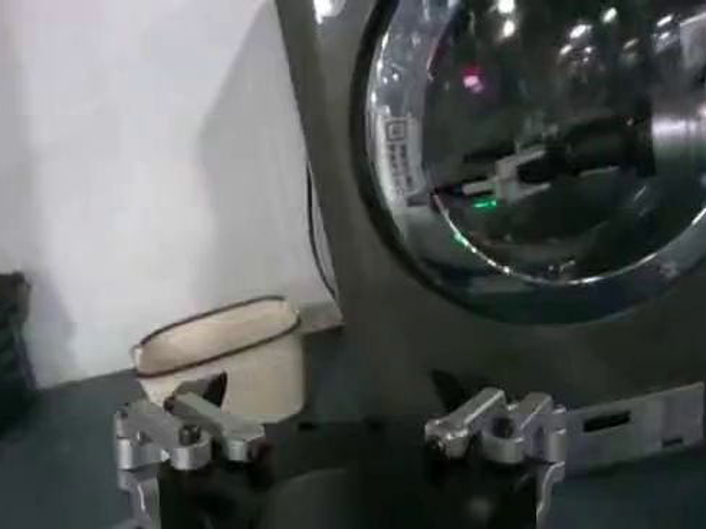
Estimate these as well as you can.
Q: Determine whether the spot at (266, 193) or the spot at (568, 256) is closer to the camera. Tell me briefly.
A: The spot at (568, 256), by the look of it.
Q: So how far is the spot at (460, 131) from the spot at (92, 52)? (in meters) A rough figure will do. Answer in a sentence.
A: It's about 1.1 metres.
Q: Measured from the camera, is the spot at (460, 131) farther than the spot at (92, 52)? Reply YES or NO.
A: NO
